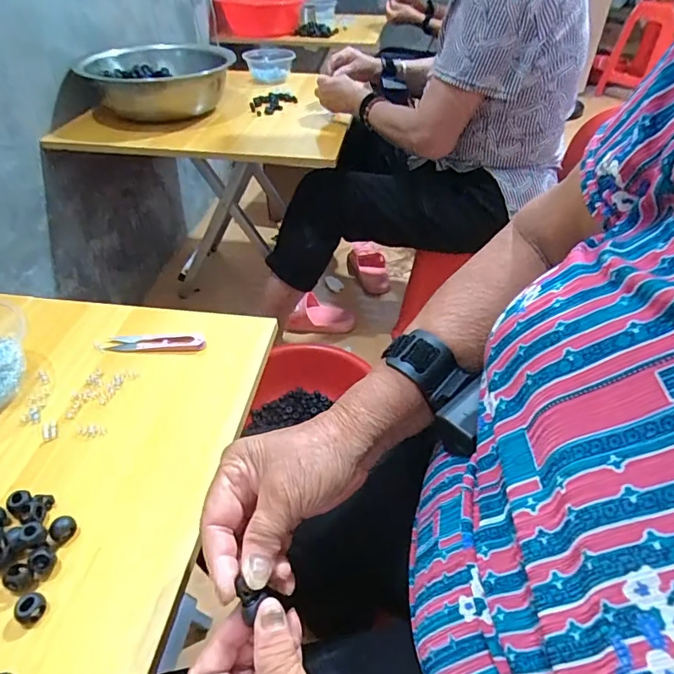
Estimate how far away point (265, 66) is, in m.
1.232
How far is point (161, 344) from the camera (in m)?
0.503
